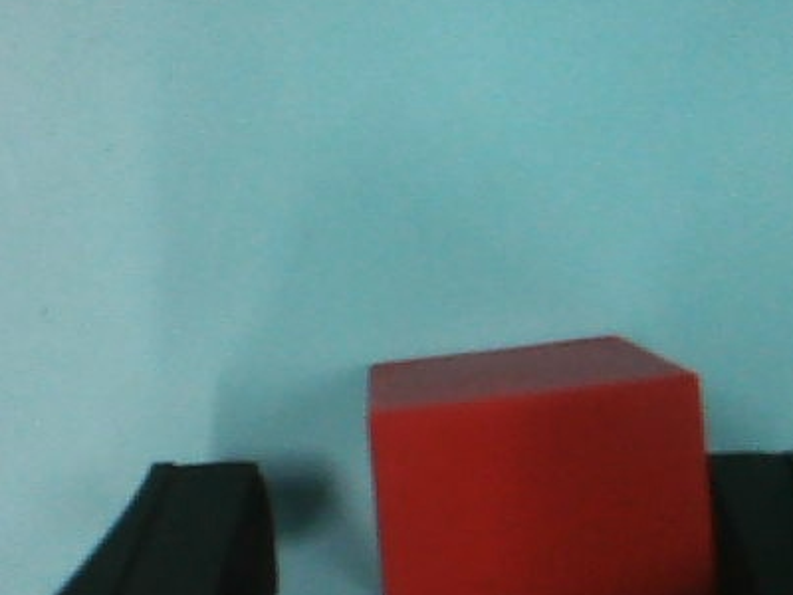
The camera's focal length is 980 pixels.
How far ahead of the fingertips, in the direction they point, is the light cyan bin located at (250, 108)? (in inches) 1.3 inches.
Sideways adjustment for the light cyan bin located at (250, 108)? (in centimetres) Around 3.1 centimetres left.
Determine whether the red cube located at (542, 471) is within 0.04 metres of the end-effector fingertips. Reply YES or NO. YES
